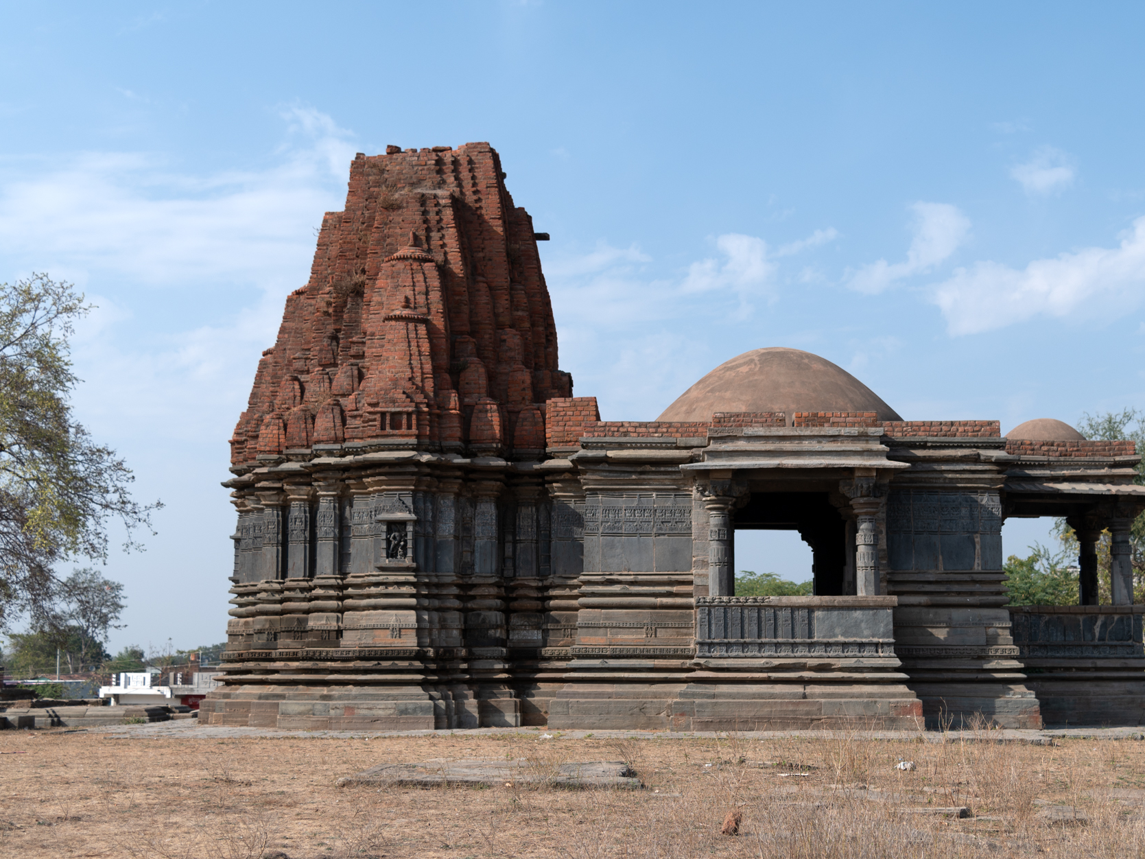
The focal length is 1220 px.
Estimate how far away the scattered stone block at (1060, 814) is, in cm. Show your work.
Opposite edges: (1038, 814), (1087, 814)
Physical span ≈ 33.7 cm
Apparent span = 1087 - 1038 = 49 px
Depth = focal length * physical span / apparent span = 1220 * 33.7 / 49 = 839.1 cm
